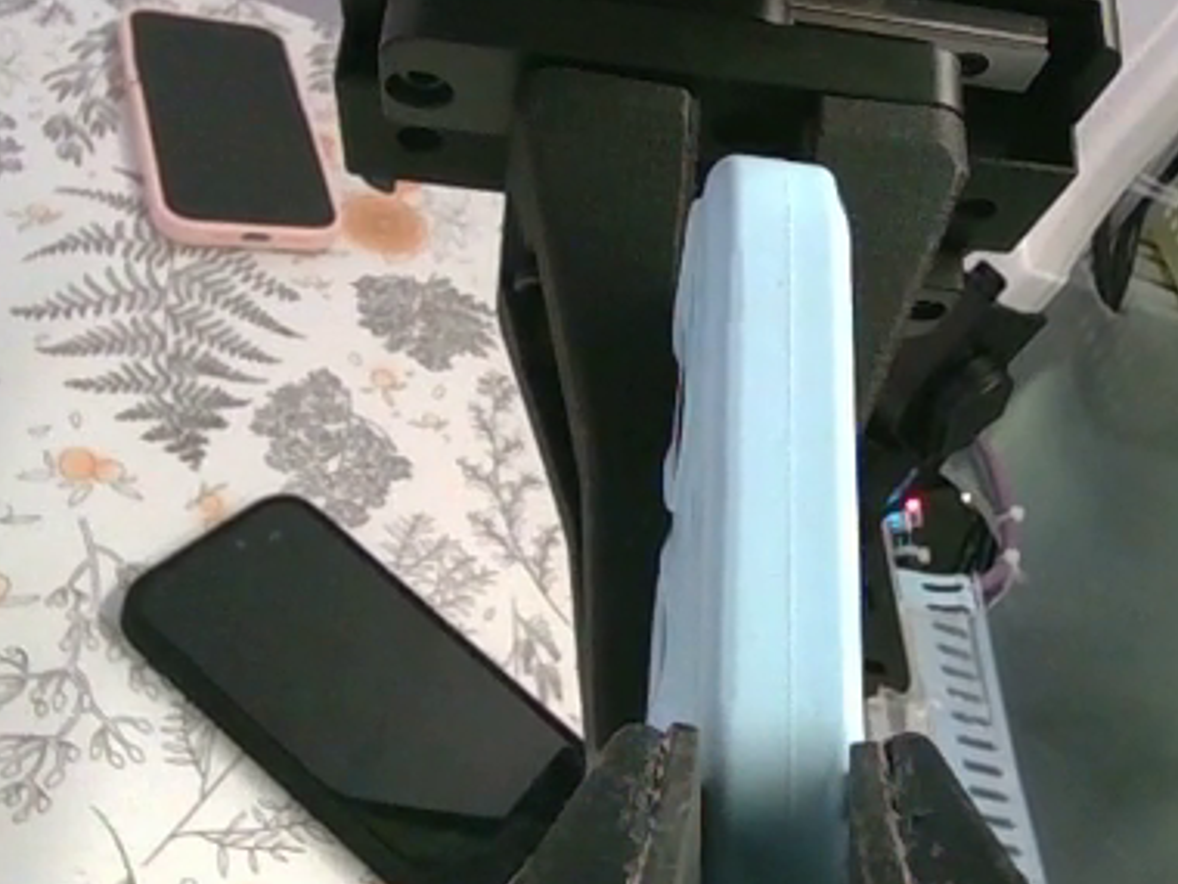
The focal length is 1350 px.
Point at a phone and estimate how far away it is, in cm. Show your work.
Pixel: (311, 656)
Opposite edges: (281, 783), (433, 616)
Apparent size = sqrt((433 - 281)^2 + (783 - 616)^2) = 226 px
Real size: about 7.2 cm
Depth = focal length * real size / apparent size = 1350 * 7.2 / 226 = 43.0 cm
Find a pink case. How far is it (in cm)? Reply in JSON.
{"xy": [237, 237], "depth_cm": 54.4}
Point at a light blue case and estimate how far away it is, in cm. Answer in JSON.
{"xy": [757, 615], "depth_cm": 10.4}
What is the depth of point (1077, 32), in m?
0.179
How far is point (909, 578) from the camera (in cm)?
58.3
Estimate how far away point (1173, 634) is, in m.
0.640
